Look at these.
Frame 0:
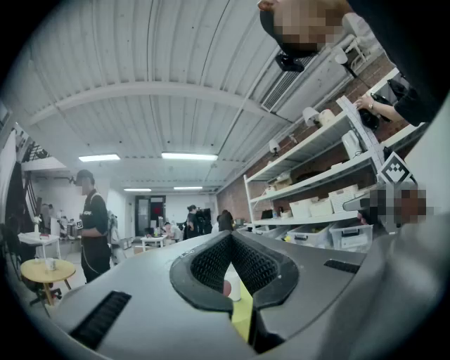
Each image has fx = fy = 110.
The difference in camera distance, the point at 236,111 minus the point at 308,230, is 52 centimetres.
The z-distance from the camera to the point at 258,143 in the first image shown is 274 centimetres.
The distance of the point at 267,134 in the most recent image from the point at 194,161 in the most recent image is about 219 centimetres.
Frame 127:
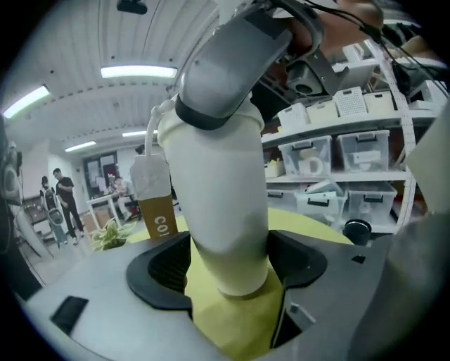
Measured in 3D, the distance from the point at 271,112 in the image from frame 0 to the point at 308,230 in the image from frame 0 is 193 centimetres.
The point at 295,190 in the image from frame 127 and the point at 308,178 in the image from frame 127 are 18 centimetres apart.
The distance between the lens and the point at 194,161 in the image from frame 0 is 309 centimetres.
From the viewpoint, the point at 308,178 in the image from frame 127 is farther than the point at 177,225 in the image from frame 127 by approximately 49 centimetres.
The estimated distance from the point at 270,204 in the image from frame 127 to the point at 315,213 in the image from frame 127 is 52 centimetres.
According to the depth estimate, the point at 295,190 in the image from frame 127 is 91 centimetres from the camera.
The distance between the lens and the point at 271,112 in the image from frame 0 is 153 centimetres.
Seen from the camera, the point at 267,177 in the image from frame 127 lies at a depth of 111 centimetres.
